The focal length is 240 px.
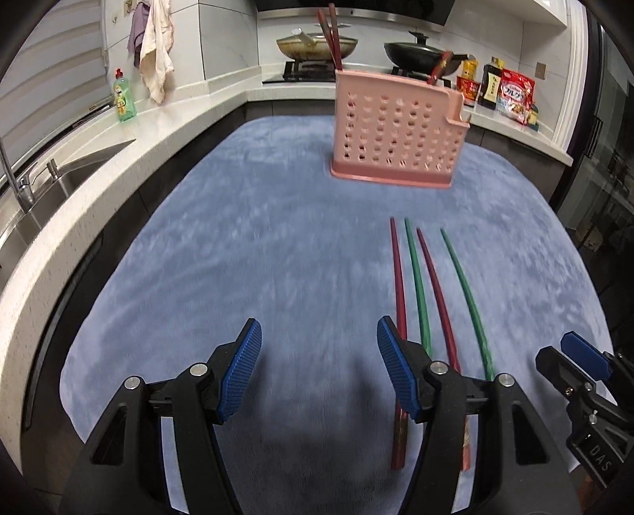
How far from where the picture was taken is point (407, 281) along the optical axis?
0.21 meters

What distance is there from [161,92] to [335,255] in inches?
33.47

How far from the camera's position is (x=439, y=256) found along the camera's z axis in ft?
0.75

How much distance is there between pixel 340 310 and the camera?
7.44 inches

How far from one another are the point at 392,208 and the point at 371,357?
18.2 centimetres

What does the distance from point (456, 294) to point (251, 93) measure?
2.473ft

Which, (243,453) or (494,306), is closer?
(243,453)

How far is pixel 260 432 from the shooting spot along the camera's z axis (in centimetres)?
12.5

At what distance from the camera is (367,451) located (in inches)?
4.66

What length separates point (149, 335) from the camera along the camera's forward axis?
0.16m

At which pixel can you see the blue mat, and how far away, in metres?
(258, 246), 0.232 metres

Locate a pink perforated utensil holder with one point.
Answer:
(396, 131)

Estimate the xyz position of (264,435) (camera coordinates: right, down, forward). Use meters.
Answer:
(-0.034, 0.116, 0.124)

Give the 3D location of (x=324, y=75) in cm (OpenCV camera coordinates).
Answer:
(2.5, -67.2, 72.1)

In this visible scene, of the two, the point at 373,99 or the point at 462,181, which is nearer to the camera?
the point at 373,99

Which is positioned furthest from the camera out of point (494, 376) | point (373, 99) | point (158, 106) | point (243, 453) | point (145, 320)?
point (158, 106)

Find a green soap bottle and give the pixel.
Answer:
(125,97)

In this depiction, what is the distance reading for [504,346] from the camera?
0.16 metres

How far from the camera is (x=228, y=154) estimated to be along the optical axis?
0.38m

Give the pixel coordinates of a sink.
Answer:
(52, 185)

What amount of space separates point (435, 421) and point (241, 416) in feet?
0.43
